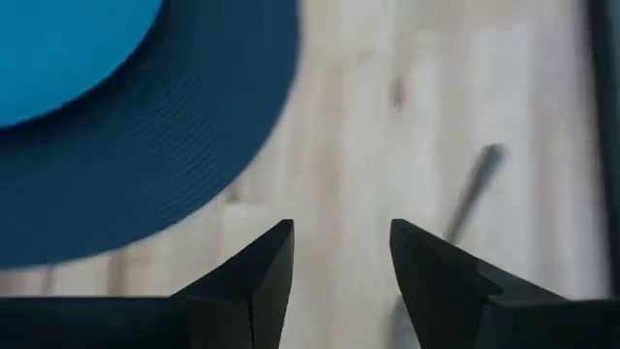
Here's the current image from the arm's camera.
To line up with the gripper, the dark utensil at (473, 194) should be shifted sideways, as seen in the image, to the left.
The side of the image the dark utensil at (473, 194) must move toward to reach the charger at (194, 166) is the left.
